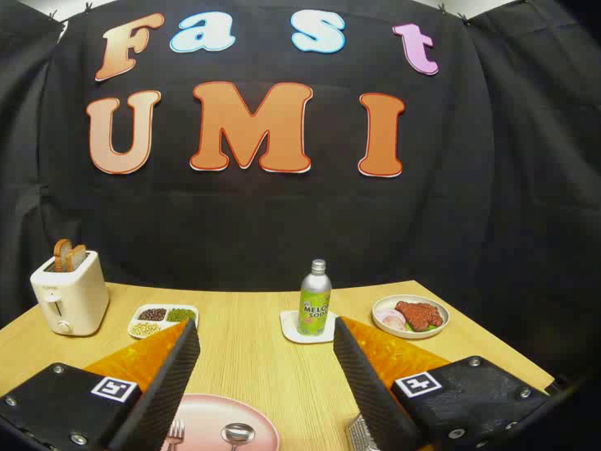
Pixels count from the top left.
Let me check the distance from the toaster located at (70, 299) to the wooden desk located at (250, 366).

37.4 centimetres

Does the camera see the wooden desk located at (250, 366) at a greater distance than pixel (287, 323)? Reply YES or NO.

NO

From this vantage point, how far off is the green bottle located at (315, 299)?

50.7 centimetres

